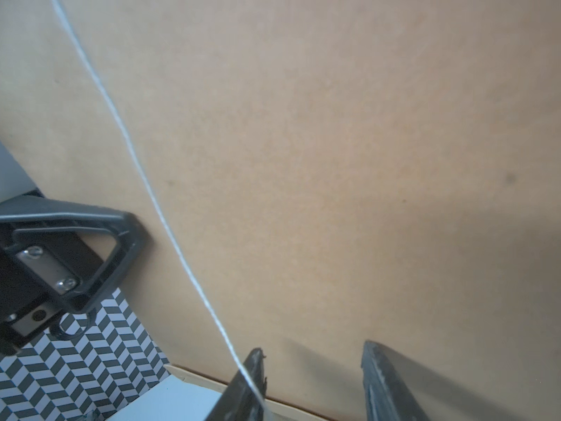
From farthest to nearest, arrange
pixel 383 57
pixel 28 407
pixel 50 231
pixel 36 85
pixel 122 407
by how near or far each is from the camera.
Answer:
pixel 122 407 → pixel 28 407 → pixel 50 231 → pixel 36 85 → pixel 383 57

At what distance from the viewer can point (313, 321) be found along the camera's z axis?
96mm

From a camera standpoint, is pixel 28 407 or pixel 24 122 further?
pixel 28 407

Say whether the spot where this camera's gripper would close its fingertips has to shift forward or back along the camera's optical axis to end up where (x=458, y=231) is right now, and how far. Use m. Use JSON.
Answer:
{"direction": "back", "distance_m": 0.036}

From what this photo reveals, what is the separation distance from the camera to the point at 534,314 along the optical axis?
0.186 ft

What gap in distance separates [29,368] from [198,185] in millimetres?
754

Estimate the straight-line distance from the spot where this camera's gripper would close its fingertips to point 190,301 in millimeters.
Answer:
75

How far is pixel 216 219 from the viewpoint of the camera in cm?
9.3

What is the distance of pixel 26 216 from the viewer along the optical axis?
0.123 metres

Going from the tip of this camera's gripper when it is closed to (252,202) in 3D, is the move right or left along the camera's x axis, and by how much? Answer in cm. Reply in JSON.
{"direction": "left", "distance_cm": 2.1}

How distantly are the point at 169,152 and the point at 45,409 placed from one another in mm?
811

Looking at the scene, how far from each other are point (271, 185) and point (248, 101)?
0.023 meters

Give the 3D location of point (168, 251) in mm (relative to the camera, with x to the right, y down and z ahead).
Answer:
(-55, 19, 120)

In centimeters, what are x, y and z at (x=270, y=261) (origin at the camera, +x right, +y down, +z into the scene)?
(-0.3, 1.9, 9.1)

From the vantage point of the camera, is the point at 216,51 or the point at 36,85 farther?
the point at 36,85

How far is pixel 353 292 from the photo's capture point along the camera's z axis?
8.0cm

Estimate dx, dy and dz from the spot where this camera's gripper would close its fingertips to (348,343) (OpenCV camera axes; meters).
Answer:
(0.017, -0.003, 0.002)

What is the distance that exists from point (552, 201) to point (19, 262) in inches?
8.22

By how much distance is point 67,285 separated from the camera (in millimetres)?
135

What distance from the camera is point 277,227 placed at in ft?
0.268

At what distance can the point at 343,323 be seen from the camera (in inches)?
3.54

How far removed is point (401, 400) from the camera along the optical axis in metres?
0.060

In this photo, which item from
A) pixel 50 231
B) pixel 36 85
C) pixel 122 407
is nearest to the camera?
pixel 36 85

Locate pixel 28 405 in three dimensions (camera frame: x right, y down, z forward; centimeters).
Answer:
(-55.3, 39.9, 54.1)

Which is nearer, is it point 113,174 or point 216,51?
point 216,51

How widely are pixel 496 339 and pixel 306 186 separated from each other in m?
0.071

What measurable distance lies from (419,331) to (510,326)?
0.024m
